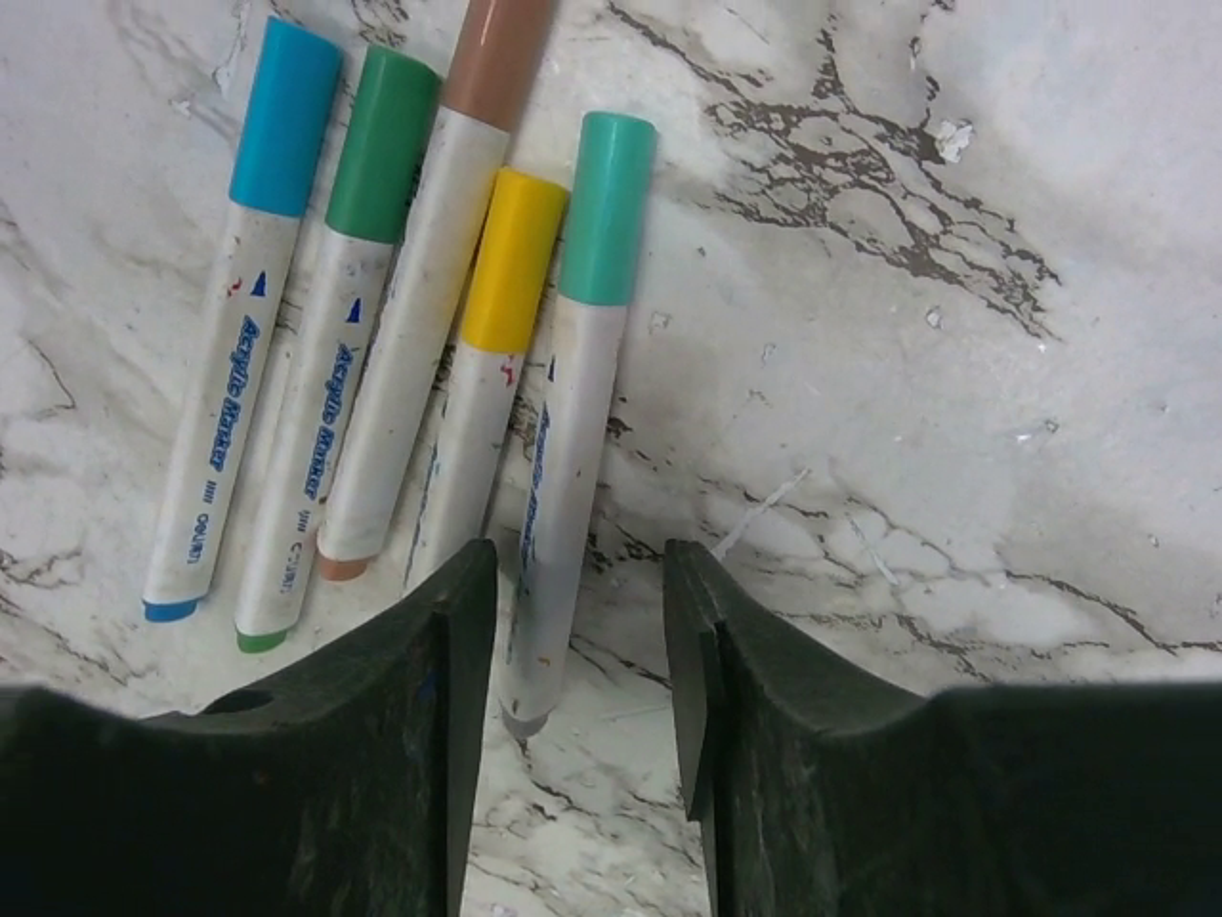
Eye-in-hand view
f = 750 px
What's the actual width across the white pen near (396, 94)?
0.012 metres.

